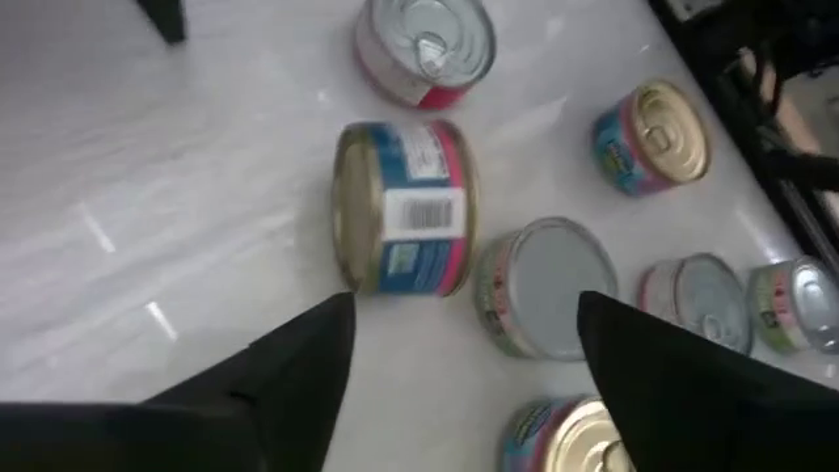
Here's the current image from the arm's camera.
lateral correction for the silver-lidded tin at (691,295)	Right 0.18 m.
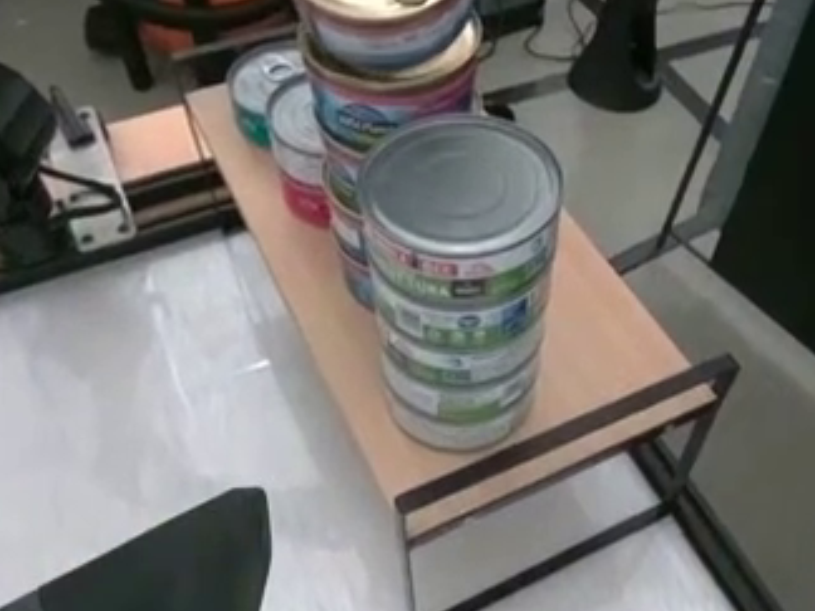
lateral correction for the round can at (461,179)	Left 0.02 m.
